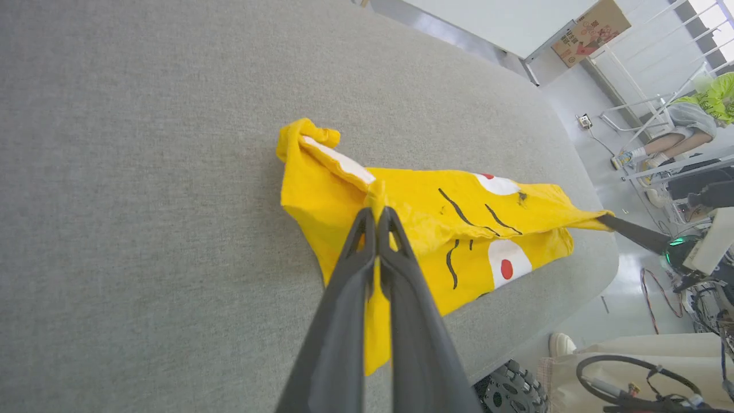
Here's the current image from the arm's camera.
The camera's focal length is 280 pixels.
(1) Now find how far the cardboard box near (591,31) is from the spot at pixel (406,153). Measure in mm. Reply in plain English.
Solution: The actual distance between the spot at pixel (406,153) and the cardboard box near (591,31) is close to 2952 mm.
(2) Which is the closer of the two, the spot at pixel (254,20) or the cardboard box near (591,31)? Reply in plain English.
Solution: In this photo, of the spot at pixel (254,20) and the cardboard box near (591,31), the one closer to the camera is the spot at pixel (254,20).
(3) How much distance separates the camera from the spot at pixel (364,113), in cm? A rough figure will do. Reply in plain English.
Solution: In camera coordinates, the spot at pixel (364,113) has a depth of 29 cm.
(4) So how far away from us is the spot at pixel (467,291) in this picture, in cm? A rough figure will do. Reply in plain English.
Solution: From the viewpoint of this photo, the spot at pixel (467,291) is 27 cm away.
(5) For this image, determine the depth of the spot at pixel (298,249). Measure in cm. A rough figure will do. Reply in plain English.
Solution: The distance from the camera to the spot at pixel (298,249) is 21 cm.
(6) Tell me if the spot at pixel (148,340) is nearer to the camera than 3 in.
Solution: No.
